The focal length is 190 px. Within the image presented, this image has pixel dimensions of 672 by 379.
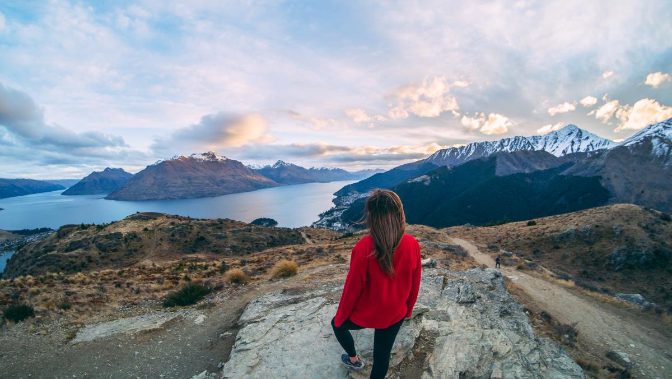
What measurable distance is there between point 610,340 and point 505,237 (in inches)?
1466

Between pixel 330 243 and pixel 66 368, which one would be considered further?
pixel 330 243

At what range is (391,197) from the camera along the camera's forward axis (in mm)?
1381

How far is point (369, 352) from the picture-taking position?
319cm

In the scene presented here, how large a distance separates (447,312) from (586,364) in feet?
12.2

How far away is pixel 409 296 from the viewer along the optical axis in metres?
1.89

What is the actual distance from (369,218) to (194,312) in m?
7.81

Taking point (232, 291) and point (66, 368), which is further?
point (232, 291)

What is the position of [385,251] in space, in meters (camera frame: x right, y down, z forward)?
(0.31, 0.39, 1.22)

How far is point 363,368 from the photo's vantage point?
281 centimetres

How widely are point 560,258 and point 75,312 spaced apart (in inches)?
1934

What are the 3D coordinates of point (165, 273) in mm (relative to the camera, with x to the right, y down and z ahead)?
(-10033, 4959, 11453)

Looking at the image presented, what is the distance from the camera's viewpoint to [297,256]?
17.1 metres

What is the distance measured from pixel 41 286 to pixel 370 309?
14.5 meters

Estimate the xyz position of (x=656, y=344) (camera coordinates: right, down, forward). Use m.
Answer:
(12.97, 6.28, 7.89)

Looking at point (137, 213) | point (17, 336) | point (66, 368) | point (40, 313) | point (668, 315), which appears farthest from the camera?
point (137, 213)

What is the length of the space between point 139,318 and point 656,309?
23.8m

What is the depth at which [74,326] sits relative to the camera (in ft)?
17.2

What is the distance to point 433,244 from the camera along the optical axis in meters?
22.8

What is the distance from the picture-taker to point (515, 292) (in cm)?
1046

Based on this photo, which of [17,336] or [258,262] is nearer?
[17,336]

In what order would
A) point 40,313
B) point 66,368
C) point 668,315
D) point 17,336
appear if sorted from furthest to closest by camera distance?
1. point 668,315
2. point 40,313
3. point 17,336
4. point 66,368

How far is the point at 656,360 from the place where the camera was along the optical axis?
22.2 ft
